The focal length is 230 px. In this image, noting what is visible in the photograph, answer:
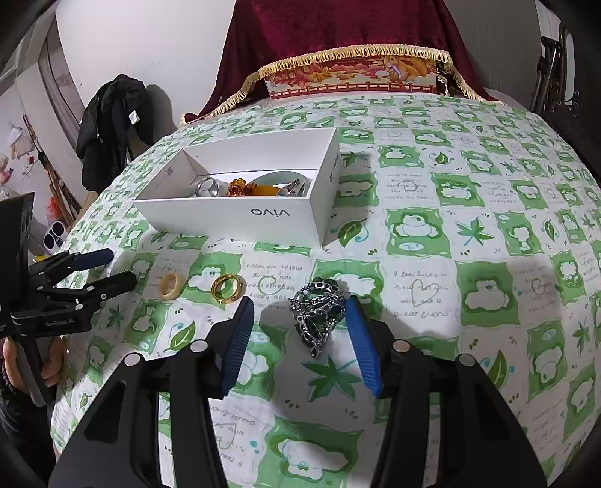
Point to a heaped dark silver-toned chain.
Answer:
(319, 312)

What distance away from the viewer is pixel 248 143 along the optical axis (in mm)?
209

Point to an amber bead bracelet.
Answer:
(240,187)

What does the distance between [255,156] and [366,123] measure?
6.09 inches

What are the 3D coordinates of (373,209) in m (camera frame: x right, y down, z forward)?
(0.056, -0.027, 0.165)

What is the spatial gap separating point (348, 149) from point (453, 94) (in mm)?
368

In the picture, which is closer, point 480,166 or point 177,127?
point 480,166

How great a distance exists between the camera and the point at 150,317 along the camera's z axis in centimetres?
14.5

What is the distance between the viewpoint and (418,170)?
181mm

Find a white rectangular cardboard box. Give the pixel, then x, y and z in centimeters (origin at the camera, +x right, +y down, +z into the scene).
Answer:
(240, 216), at (-4.0, -2.0, 15.2)

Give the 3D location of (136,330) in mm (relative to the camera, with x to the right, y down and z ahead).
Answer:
(-128, 67, 140)

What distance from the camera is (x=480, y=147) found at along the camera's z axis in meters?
0.190

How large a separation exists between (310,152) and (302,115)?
0.556 ft

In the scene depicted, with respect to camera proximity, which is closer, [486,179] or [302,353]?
[302,353]

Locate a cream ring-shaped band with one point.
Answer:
(170, 286)

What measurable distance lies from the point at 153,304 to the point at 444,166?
0.930ft

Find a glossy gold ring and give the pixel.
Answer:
(225,288)

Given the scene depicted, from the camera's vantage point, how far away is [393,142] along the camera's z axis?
218 mm

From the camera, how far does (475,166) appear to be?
170 millimetres

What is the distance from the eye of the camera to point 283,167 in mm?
222

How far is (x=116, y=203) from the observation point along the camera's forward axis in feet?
1.013

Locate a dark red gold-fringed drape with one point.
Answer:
[349,42]

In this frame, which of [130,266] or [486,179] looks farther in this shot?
[130,266]
